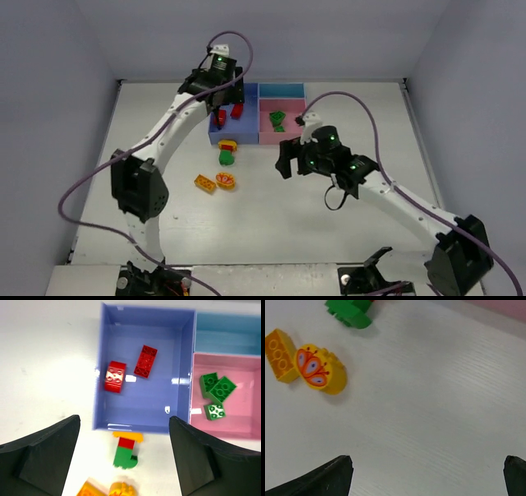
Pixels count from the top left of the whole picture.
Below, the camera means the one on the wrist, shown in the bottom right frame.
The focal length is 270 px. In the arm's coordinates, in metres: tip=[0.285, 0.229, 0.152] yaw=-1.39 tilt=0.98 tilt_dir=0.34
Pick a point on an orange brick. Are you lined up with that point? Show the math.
Orange brick: pixel (278, 353)
Going straight down, the gripper lands at: (462, 457)
Error right in the picture ≈ -0.233 m
Error up in the picture ≈ 0.133 m
Picture right, in the arm's axes = (cos(yaw), sin(yaw)) = (cos(-1.39), sin(-1.39)) = (0.180, -0.984)
Picture up, in the arm's axes = (-sin(yaw), cos(yaw)) = (0.984, 0.180)
Move = error right × picture right + error up × picture up = -0.233 × (0.180, -0.984) + 0.133 × (0.984, 0.180) = (0.089, 0.253) m
Goal = tip + move = (0.285, 0.229) + (0.089, 0.253) = (0.374, 0.482) m
Length of the move = √(0.089² + 0.253²) = 0.268 m
Lined up (within 0.02 m)? 0.268 ≥ 0.02, so no
